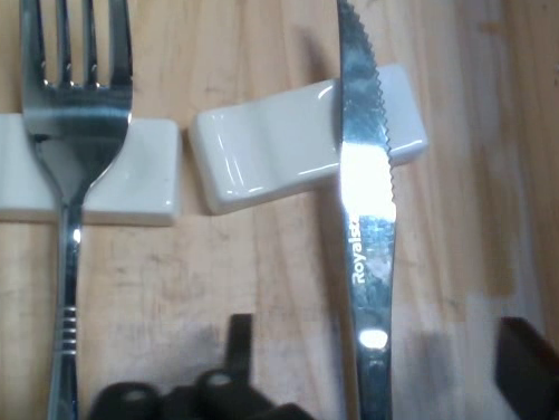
**Question:** So how far away from us is the knife at 367,221 in this picture (cm)?
**Answer:** approximately 22.6 cm

**Question:** How far off is the knife at 367,221 from the fork at 73,111 (cm)?
**Answer:** approximately 10.1 cm

**Question:** Find the distance between point 92,283 and the camera. (in cm)
**Answer:** approximately 21.6 cm

**Question:** I need to know: is point 36,403 over 9 cm from the camera? True or false?
**Answer:** true

